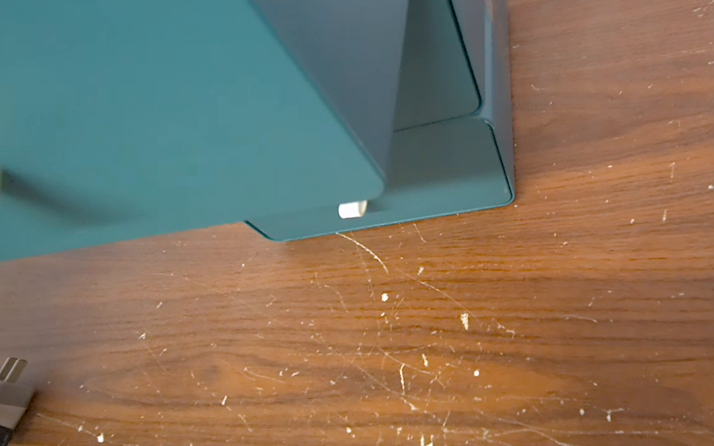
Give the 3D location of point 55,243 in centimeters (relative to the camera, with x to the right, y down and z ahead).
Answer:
(-8.4, 0.6, 14.7)

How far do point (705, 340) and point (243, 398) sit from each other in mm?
274

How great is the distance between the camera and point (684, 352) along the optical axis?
0.175 metres

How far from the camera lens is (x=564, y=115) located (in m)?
0.282

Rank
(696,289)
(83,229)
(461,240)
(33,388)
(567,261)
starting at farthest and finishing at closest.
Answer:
(33,388)
(461,240)
(567,261)
(696,289)
(83,229)

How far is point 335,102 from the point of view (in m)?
0.084

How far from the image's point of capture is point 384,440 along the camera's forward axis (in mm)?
233

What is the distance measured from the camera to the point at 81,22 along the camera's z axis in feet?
0.256

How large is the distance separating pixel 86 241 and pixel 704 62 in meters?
0.344

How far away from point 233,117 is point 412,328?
19.6cm

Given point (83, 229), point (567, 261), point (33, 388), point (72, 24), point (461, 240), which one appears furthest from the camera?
point (33, 388)

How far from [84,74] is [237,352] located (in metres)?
0.260

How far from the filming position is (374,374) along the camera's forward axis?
25.7 cm

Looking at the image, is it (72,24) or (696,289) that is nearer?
(72,24)

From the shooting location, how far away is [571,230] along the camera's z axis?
23.7 cm

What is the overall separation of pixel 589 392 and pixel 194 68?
0.206 metres

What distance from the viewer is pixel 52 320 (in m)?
0.449

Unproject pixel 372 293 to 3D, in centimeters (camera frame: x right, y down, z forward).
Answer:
(1.3, 4.4, 28.7)

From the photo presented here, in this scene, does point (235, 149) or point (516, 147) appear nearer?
point (235, 149)

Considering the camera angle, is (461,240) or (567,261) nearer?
(567,261)

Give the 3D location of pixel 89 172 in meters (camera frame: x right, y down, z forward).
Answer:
(-0.057, -0.010, 0.113)

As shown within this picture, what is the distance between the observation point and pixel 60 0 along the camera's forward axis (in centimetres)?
7.6

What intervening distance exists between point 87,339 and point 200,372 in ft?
0.451
